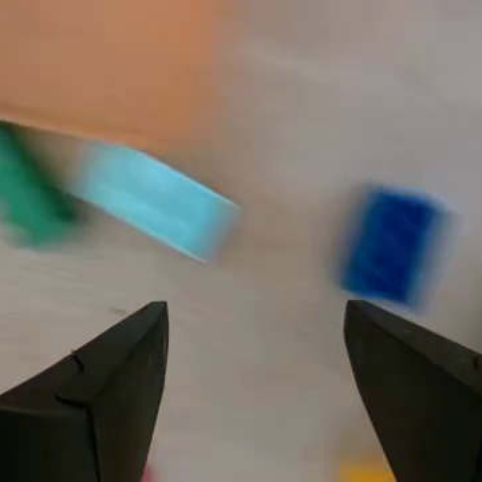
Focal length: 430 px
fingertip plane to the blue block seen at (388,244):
9.0 centimeters
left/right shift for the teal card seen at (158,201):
Left: 3.7 centimeters
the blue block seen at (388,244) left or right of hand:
Right
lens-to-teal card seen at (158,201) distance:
20.3 centimeters
